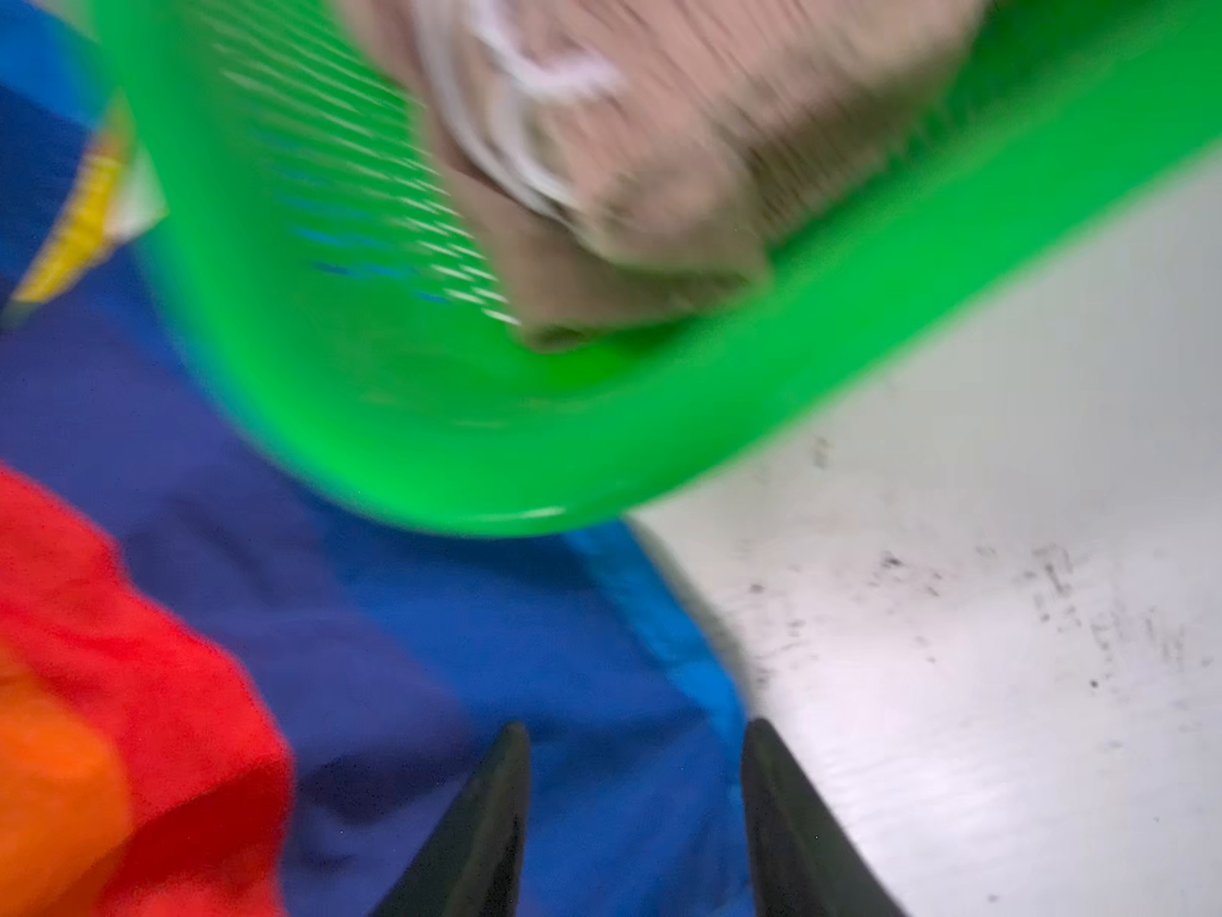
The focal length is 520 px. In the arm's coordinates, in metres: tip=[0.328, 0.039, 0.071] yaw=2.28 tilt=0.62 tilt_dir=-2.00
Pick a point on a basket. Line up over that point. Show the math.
Basket: at (331, 297)
Spot straight below the gripper: (691, 650)
Error right in the picture ≈ -0.051 m
Error up in the picture ≈ 0.077 m
Picture right, in the arm's axes = (cos(yaw), sin(yaw)) = (cos(2.28), sin(2.28)) = (-0.651, 0.759)
Picture up, in the arm's axes = (-sin(yaw), cos(yaw)) = (-0.759, -0.651)
Move = error right * picture right + error up * picture up = -0.051 * (-0.651, 0.759) + 0.077 * (-0.759, -0.651) = (-0.025, -0.089) m
New position = tip + move = (0.328, 0.039) + (-0.025, -0.089) = (0.303, -0.050) m
Length of the move = sqrt((-0.025)^2 + (-0.089)^2) = 0.092 m
Lined up already (within 0.02 m)? 0.092 >= 0.02, so no
